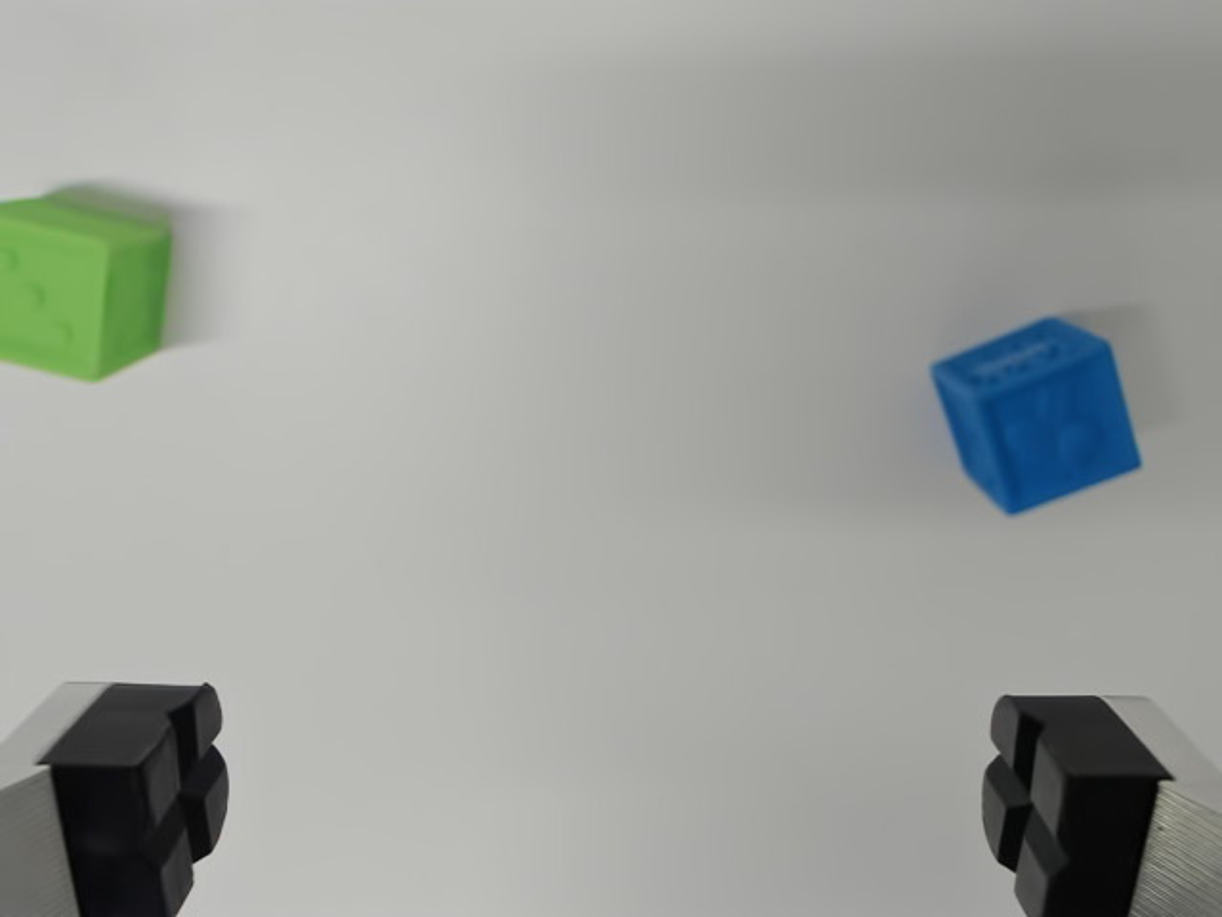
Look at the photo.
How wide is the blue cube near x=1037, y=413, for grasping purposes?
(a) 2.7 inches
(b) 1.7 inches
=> (a) 2.7 inches
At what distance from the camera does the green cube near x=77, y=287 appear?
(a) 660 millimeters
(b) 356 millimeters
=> (b) 356 millimeters
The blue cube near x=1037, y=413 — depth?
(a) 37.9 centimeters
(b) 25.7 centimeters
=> (a) 37.9 centimeters
